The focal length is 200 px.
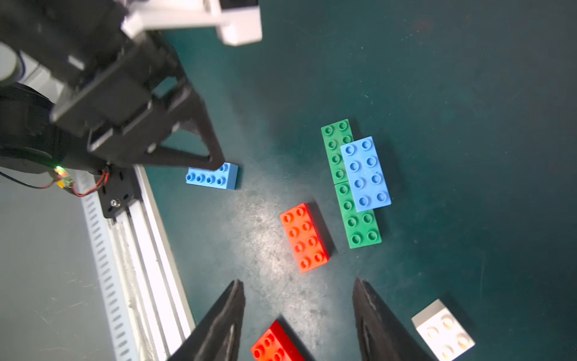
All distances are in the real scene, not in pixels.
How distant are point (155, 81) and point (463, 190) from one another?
286 mm

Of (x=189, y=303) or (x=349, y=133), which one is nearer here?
(x=349, y=133)

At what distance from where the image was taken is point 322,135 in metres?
0.256

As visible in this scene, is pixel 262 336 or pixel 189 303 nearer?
pixel 262 336

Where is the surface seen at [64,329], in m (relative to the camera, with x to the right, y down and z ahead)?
(-0.363, 0.226, 0.326)

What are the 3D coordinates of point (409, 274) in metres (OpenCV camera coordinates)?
(0.125, 0.093, 0.211)

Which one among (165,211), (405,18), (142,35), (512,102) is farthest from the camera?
(165,211)

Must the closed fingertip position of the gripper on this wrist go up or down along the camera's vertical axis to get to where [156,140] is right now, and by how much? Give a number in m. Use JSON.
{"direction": "up", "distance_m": 0.076}

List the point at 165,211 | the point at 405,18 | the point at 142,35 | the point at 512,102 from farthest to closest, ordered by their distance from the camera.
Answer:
the point at 165,211 > the point at 405,18 > the point at 512,102 > the point at 142,35

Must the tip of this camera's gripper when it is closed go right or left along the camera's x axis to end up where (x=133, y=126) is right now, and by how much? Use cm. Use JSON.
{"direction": "left", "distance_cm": 10.4}

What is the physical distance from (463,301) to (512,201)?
0.339 feet

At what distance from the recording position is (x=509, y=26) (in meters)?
0.221

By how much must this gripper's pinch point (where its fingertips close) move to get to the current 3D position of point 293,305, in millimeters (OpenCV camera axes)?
(0, 87, 142)

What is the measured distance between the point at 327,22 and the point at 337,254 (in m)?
0.287

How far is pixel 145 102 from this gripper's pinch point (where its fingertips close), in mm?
136

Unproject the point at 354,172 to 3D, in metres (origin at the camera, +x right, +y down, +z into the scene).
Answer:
(0.065, -0.006, 0.202)

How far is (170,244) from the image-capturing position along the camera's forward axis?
0.962 ft

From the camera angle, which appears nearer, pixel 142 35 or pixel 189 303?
pixel 142 35

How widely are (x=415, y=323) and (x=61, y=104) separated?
0.320 meters

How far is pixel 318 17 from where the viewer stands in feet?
0.934

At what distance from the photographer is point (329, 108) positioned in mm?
260

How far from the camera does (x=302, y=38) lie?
28.6 centimetres

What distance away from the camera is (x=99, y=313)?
1.014ft

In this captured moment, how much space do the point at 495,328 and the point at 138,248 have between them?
1.445 feet

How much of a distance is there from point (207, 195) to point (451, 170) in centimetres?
30.0

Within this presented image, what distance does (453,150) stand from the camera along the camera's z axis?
21.7 cm

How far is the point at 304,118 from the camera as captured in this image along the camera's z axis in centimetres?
26.7
